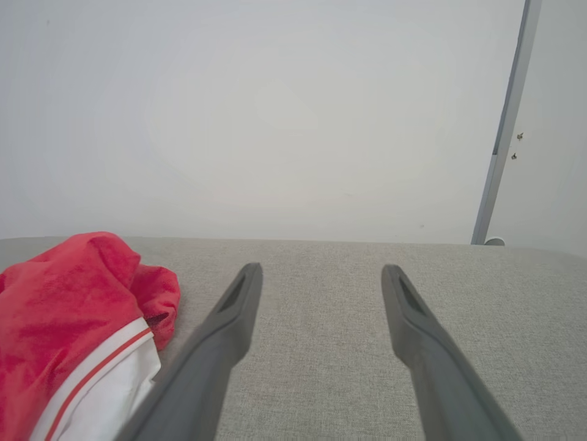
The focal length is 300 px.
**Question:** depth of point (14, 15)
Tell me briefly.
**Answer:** Looking through the camera, point (14, 15) is about 529mm away.

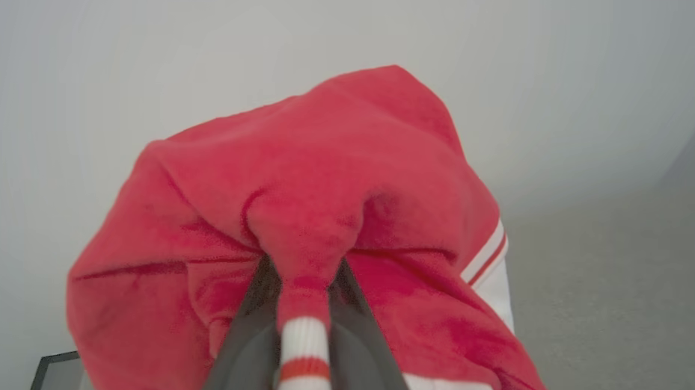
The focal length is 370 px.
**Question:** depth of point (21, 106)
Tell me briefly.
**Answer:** Looking through the camera, point (21, 106) is about 368mm away.

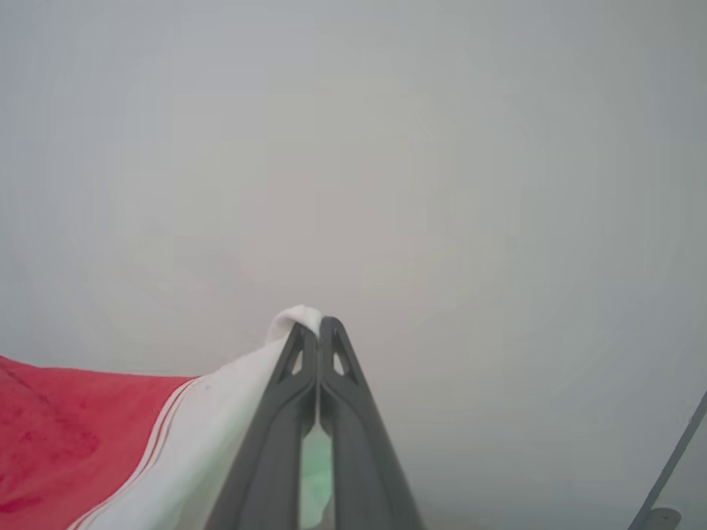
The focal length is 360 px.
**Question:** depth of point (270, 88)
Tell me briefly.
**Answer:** Looking through the camera, point (270, 88) is about 431mm away.

